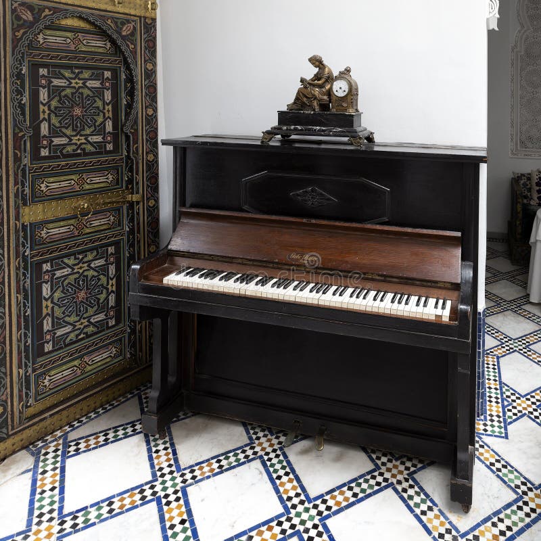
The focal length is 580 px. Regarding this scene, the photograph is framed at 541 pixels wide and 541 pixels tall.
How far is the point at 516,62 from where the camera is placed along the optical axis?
6.62 metres

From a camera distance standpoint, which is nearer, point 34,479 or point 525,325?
point 34,479

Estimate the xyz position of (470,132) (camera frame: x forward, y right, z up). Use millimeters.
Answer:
(2801, 966, 668)

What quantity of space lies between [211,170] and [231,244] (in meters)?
0.41

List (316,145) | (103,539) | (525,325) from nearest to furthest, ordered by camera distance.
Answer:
(103,539) → (316,145) → (525,325)

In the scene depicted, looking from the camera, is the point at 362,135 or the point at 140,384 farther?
the point at 140,384

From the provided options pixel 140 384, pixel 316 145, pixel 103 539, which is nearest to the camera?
pixel 103 539

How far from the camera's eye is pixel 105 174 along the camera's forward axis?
3.03 metres

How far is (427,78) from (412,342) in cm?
136

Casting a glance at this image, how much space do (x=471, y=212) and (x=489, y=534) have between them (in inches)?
50.6

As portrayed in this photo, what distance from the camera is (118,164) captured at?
3.09 metres

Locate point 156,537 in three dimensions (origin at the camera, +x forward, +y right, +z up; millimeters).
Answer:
(2225, -437, -1027)

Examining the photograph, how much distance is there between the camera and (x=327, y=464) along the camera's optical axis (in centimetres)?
272

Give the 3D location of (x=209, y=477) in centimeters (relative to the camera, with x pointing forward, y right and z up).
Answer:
(260, -27, -93)

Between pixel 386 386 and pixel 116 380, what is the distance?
1.52m

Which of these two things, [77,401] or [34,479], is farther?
[77,401]

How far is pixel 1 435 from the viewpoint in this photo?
106 inches

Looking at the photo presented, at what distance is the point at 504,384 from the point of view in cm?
353

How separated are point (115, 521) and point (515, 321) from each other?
3.45 meters

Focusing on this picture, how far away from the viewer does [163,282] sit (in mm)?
2553

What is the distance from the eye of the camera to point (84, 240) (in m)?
2.96

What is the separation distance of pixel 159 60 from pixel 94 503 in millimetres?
2323

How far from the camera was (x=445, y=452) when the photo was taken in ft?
8.71
